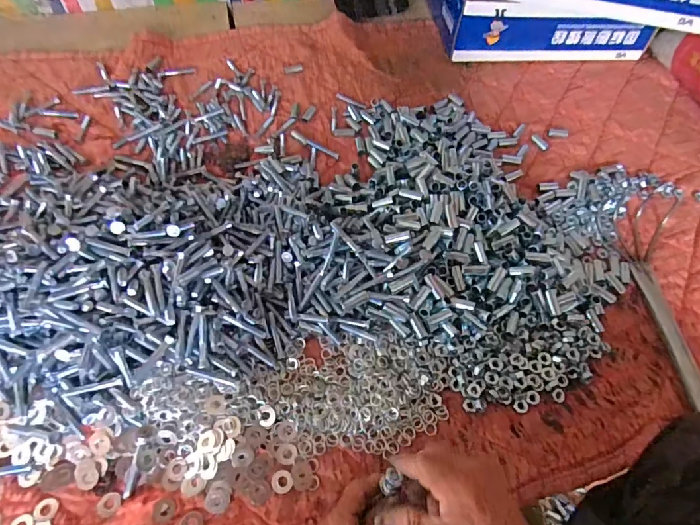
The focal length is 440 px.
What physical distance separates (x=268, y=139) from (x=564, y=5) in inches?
20.95

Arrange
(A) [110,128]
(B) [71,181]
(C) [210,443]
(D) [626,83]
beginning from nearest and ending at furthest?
(C) [210,443], (B) [71,181], (A) [110,128], (D) [626,83]

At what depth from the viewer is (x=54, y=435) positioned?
1.540 ft

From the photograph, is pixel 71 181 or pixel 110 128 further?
pixel 110 128

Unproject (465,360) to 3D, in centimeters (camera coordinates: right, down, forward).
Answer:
(14.1, 11.8, 52.2)

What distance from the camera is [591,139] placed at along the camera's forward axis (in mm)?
719

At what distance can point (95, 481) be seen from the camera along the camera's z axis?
455mm

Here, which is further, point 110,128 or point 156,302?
point 110,128

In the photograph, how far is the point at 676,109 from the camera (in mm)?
763

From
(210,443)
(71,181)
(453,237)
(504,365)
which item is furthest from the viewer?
(71,181)

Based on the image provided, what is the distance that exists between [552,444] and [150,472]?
43.0cm

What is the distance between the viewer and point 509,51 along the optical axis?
31.12 inches

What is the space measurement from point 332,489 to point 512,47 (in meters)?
0.77

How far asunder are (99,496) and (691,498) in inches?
22.47

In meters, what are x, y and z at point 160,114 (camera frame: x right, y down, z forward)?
(-0.296, -0.234, 0.717)

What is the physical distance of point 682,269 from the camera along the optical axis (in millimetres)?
599

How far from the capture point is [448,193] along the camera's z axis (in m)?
0.60

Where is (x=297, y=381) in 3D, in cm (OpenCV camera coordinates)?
(-5.9, 13.7, 50.9)

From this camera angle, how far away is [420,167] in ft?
2.08

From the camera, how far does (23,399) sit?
1.582 feet

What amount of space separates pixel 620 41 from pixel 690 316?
1.732 ft

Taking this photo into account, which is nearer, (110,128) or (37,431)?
(37,431)

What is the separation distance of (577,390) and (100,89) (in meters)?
0.83
